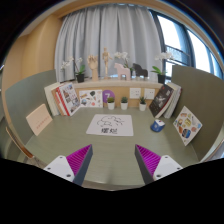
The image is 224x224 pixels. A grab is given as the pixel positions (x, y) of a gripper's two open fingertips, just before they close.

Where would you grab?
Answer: [[152, 122], [162, 130]]

